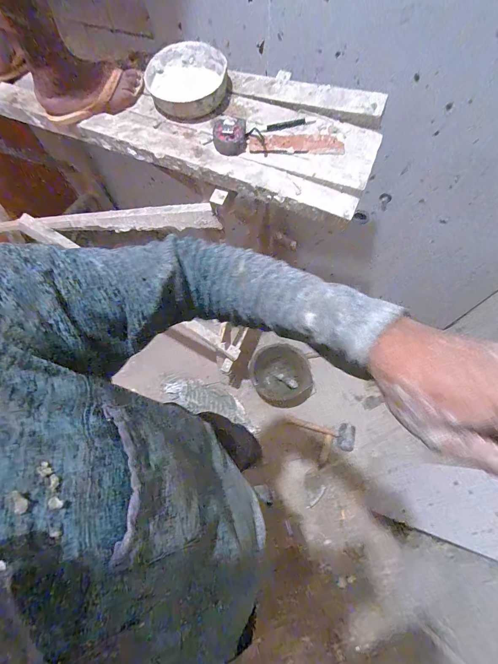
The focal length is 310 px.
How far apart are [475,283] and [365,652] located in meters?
1.32

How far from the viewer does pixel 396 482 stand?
1201 mm

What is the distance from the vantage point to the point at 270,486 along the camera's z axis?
1.32 metres

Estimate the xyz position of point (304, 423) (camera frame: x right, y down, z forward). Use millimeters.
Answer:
(255, 419, 1399)

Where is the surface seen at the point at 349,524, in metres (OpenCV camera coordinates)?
(0.403, 0.772, 1.226)

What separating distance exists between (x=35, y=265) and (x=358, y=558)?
1444 millimetres

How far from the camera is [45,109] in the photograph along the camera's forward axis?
2.163 feet

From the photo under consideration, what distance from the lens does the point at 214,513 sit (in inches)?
11.81

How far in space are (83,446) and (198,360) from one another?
49.42 inches

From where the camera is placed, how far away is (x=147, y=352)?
141.4 centimetres

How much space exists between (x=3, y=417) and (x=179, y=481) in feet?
0.46

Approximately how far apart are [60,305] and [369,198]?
1.09 metres

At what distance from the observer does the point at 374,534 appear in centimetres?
118.5

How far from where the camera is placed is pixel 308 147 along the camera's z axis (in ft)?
2.07

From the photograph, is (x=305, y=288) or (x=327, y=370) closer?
(x=305, y=288)

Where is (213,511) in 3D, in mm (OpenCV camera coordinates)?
(-34, 175, 299)

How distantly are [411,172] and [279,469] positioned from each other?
1.22m

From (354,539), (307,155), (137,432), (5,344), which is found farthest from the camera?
(354,539)

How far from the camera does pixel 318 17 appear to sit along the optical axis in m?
0.70

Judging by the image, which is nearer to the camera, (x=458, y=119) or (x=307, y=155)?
(x=307, y=155)

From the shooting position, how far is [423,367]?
0.628 ft

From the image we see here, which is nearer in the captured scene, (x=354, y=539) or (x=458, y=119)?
(x=458, y=119)

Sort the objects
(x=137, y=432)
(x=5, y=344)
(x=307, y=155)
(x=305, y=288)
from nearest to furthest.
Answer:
(x=5, y=344) → (x=137, y=432) → (x=305, y=288) → (x=307, y=155)
